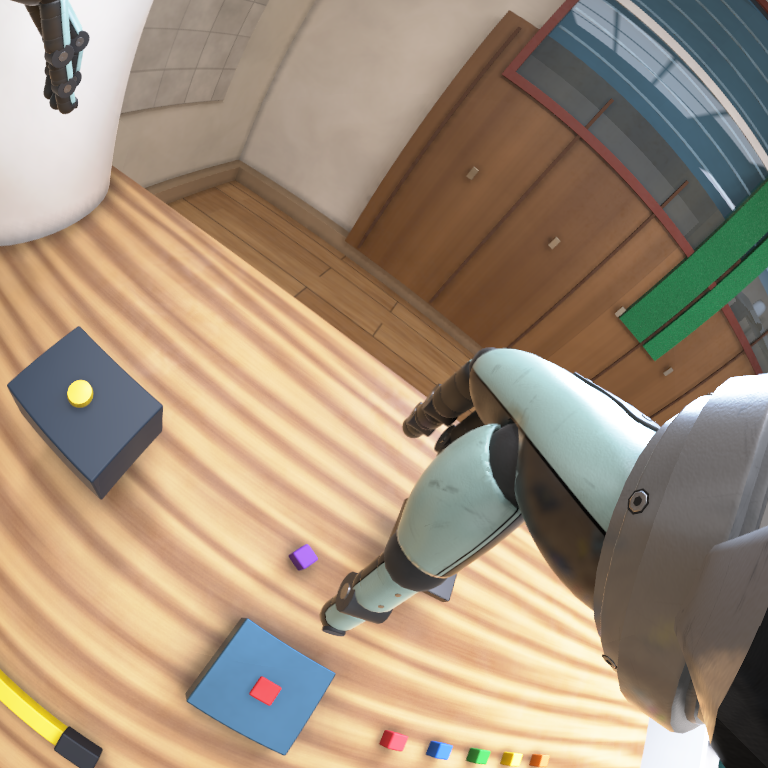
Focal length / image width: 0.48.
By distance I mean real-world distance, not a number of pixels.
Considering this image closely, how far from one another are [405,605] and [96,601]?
326 mm

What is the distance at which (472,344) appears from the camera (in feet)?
6.99

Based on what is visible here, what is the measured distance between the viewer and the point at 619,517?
0.160 ft

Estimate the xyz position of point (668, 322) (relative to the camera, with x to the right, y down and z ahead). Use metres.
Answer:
(1.490, -0.322, 1.524)

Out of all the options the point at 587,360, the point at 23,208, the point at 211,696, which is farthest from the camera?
the point at 587,360

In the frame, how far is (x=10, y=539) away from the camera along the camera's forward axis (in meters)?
0.19

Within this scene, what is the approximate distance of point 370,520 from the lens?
0.42m

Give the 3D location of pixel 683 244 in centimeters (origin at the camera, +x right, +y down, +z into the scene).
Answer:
(142.1, -66.2, 126.6)

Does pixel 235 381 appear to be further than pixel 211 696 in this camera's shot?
Yes

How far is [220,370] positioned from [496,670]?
0.53 meters

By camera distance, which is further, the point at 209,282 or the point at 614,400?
the point at 209,282

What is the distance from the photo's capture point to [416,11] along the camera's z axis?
112.4cm

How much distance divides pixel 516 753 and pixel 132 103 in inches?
80.28

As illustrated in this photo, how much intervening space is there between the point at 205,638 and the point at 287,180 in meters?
2.26

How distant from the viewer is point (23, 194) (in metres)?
0.28

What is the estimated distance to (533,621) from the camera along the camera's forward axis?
0.44m

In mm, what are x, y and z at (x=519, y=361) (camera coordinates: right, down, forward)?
(41, -7, 108)

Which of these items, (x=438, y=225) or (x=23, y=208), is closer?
(x=23, y=208)

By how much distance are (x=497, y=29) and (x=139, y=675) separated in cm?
207.5

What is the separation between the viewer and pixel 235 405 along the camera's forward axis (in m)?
0.41

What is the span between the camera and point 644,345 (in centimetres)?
164.5

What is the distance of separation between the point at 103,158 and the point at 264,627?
66.5 cm

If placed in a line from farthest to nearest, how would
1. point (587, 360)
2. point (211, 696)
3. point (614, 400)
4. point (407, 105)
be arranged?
point (587, 360) → point (407, 105) → point (211, 696) → point (614, 400)
